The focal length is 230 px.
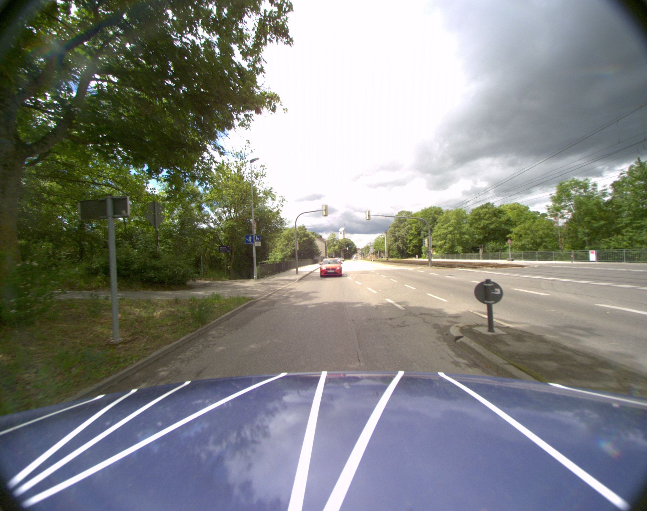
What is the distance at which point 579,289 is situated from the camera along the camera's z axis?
9.76 meters

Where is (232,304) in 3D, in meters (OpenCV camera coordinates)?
(-3.17, 1.58, 7.81)

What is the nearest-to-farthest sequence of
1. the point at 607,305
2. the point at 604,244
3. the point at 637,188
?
the point at 607,305 → the point at 637,188 → the point at 604,244

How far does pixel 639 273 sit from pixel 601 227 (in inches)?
542

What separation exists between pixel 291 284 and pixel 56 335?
1053 cm

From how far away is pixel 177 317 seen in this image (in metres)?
5.85

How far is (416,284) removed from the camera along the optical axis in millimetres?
14496

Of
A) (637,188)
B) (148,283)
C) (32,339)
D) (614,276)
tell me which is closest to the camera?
(32,339)

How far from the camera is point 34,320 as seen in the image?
3482 millimetres

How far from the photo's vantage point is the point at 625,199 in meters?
24.2

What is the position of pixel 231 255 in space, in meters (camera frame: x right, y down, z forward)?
(-8.04, -0.25, 19.56)

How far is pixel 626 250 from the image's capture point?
2236 centimetres

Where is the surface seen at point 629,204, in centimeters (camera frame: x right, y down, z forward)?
(3088, -541, 2300)

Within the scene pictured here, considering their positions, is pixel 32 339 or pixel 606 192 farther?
pixel 606 192

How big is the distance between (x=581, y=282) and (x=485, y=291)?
5.37 metres

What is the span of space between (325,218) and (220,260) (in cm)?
1046

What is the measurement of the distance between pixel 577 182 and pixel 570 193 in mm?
2558

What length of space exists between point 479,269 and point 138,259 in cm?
2880

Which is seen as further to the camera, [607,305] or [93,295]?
[93,295]

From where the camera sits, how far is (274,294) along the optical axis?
1059cm

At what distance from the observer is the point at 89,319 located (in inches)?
166

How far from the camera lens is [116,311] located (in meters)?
5.33

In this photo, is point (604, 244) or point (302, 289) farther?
point (604, 244)
